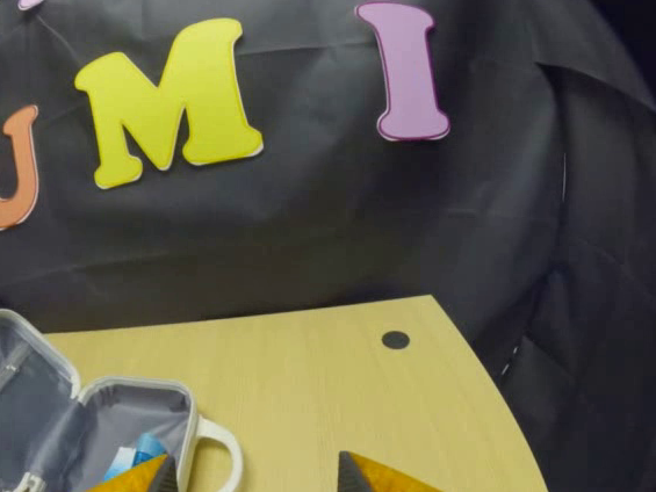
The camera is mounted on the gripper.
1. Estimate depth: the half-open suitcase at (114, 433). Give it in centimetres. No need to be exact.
44
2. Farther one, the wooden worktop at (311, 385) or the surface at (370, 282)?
surface at (370, 282)
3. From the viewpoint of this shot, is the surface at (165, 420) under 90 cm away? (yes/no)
yes
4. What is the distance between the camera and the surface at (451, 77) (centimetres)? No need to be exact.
68
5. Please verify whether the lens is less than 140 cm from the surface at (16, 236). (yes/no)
yes
